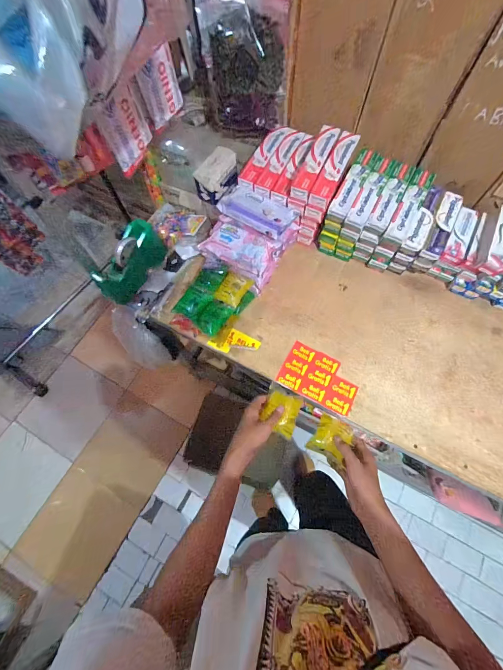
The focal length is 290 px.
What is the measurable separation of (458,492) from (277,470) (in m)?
0.669

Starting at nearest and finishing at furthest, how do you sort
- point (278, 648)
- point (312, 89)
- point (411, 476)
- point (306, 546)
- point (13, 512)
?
point (278, 648) → point (306, 546) → point (312, 89) → point (411, 476) → point (13, 512)

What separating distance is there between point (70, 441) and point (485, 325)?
194.8cm

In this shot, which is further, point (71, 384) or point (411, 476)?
point (71, 384)

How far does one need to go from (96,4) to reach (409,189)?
2.288ft

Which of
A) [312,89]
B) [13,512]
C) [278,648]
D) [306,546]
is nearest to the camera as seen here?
[278,648]

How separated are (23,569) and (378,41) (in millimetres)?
2095

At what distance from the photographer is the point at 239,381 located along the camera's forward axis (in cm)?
135.8

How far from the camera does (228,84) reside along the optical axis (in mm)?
637

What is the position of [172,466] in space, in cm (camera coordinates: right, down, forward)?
(-37.0, 61.4, 135.2)

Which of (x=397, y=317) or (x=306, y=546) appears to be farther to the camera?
(x=397, y=317)

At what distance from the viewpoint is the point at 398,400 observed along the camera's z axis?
656mm

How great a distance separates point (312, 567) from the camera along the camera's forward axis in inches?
16.40

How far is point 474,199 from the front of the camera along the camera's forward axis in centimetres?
77.4

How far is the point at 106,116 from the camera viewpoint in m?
0.447

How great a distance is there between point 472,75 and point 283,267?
1.792 ft

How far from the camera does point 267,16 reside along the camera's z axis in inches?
22.03

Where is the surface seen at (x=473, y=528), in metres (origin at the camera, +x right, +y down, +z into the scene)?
(0.926, 0.807, 1.209)

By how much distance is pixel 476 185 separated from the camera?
0.750 meters

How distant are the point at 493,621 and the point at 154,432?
161.0cm

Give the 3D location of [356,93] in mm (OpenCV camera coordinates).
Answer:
(263, -605, 727)

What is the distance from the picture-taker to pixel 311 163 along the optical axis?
0.675 m

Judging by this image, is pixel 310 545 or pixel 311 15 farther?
pixel 311 15
